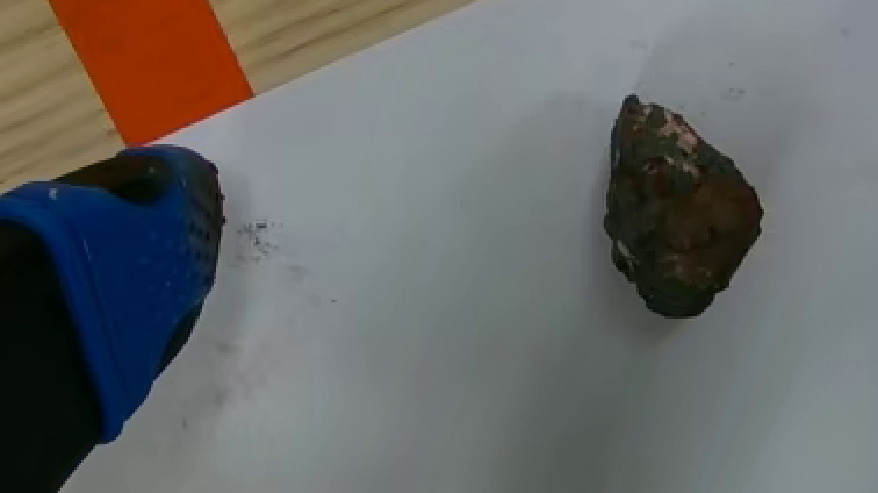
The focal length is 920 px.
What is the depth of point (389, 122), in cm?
12.4
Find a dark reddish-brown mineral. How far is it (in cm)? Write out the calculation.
Position in the image: (679, 205)
Edge pixels: (611, 163), (734, 273)
Apparent size = √((734 - 611)² + (273 - 163)²) = 165 px
True size ≈ 2.0 cm
Depth = focal length · true size / apparent size = 920 · 2.0 / 165 = 11.2 cm
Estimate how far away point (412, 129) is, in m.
0.125
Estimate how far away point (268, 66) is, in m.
0.123
